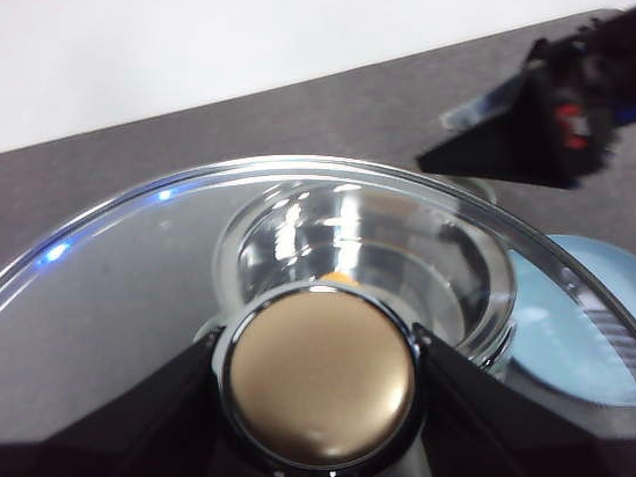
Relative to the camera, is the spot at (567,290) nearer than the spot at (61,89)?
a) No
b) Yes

b

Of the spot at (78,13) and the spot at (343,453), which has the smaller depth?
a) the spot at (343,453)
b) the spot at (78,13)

a

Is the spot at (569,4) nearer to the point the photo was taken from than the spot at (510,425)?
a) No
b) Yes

a

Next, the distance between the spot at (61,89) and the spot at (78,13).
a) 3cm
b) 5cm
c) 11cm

c

